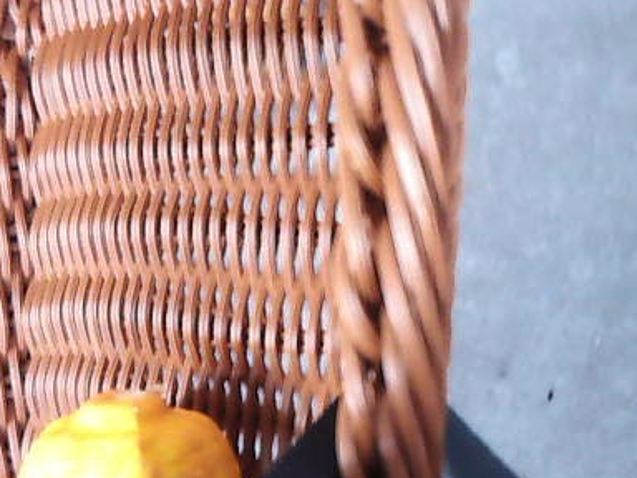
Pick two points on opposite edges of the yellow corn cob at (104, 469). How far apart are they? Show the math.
Actual span ~ 4.4 cm
Edges: (19, 469), (239, 469)
Apparent span = 239 - 19 = 220 px
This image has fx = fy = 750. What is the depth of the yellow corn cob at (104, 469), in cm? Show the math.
Depth = focal length * actual span / apparent span = 750 * 4.4 / 220 = 15.0 cm
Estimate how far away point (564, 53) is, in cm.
38.6
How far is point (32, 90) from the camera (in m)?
0.229
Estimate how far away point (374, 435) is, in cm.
9.5
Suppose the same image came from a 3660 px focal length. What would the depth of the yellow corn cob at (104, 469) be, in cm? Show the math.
Depth = focal length * actual span / apparent span = 3660 * 4.4 / 220 = 73.2 cm
